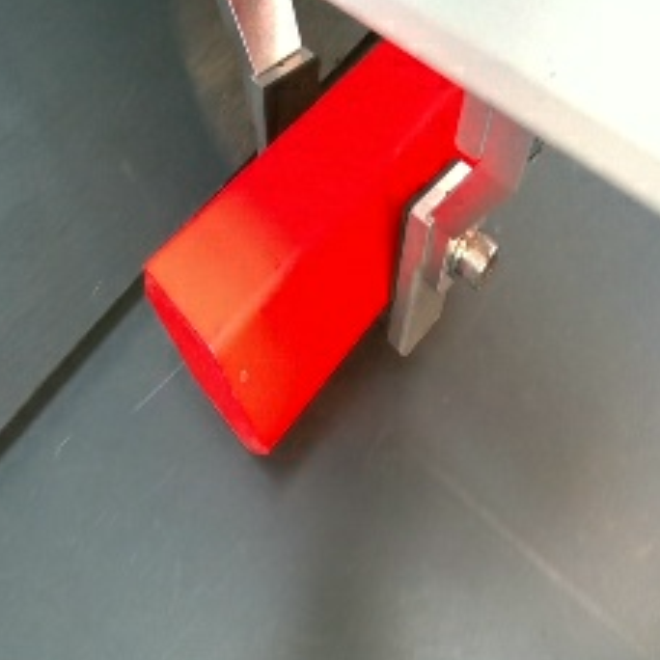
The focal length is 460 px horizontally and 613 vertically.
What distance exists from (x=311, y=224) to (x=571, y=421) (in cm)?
9.4

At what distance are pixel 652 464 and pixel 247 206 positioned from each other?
131 mm

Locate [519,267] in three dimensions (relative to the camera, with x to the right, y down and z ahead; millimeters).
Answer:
(69, -17, 166)

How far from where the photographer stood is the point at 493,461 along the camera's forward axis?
0.14 metres

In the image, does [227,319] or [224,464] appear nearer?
[227,319]

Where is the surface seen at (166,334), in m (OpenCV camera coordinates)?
(-0.057, 0.001, 0.155)

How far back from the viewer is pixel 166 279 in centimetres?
11.0

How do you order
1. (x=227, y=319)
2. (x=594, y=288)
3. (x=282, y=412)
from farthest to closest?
(x=594, y=288)
(x=282, y=412)
(x=227, y=319)

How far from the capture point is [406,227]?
12.1 centimetres

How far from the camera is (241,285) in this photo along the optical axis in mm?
108

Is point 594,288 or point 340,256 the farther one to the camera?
point 594,288

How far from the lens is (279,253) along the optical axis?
111mm

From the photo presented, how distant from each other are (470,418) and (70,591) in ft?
0.40

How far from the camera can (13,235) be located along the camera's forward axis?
133mm

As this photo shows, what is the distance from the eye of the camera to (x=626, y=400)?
14.5 centimetres

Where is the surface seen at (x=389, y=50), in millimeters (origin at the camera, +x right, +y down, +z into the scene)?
(19, -67, 146)

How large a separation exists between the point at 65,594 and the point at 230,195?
3.74 inches

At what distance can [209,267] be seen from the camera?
0.363ft

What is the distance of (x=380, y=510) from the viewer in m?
0.13

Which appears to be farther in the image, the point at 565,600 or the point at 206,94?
the point at 206,94

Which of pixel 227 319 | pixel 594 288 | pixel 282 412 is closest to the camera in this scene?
pixel 227 319

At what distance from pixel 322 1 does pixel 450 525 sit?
165 mm
